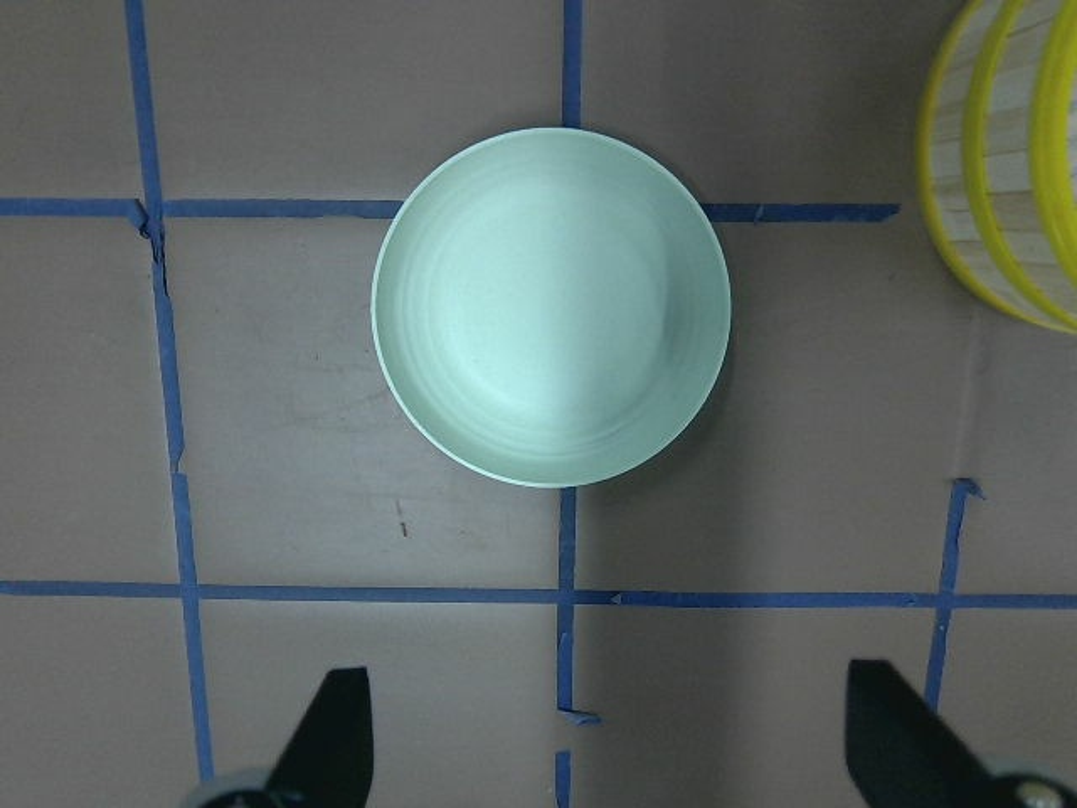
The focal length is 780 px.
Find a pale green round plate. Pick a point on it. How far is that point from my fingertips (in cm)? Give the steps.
Where the fingertips would meet: at (603, 687), depth ≈ 16.0 cm
Pale green round plate: at (551, 295), depth ≈ 45.3 cm
Forward = object depth − fingertip depth = 45.3 − 16.0 = 29.3 cm
Right of the fingertips ≈ -0.8 cm
Down from the fingertips ≈ -12.2 cm
Straight-line distance = √(forward² + right² + down²) = √(29.3² + (-0.8)² + (-12.2)²) = 31.7 cm
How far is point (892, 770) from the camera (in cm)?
12.8
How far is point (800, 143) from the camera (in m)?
0.44
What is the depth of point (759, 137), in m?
0.44
